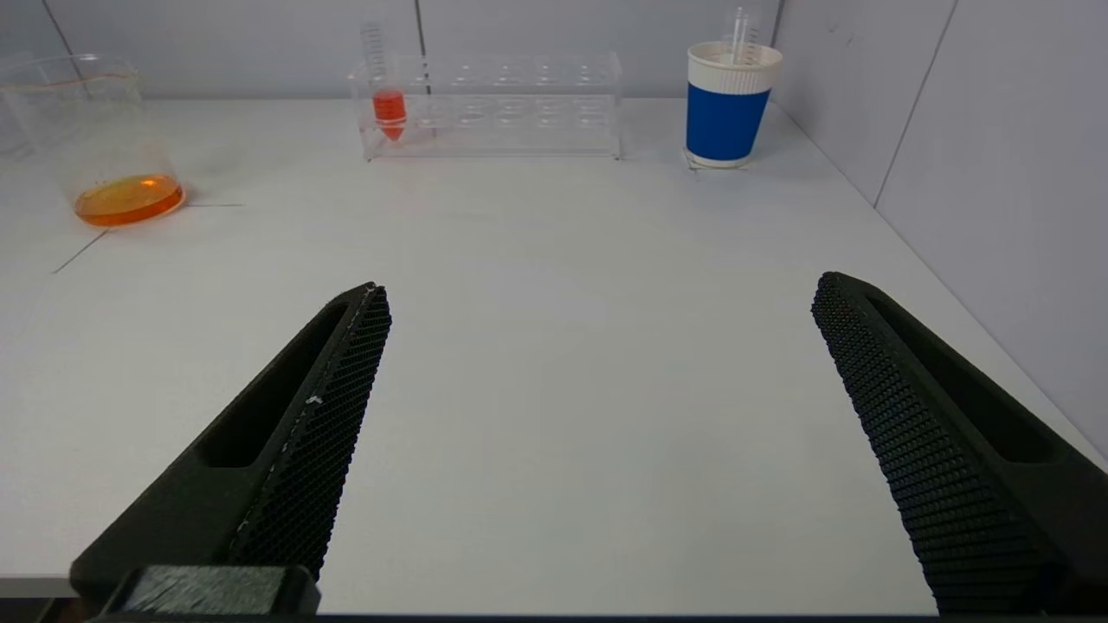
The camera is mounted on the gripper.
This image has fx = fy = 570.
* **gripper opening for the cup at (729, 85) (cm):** 6.3
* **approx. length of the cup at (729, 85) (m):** 0.088
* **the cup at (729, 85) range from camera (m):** 0.449
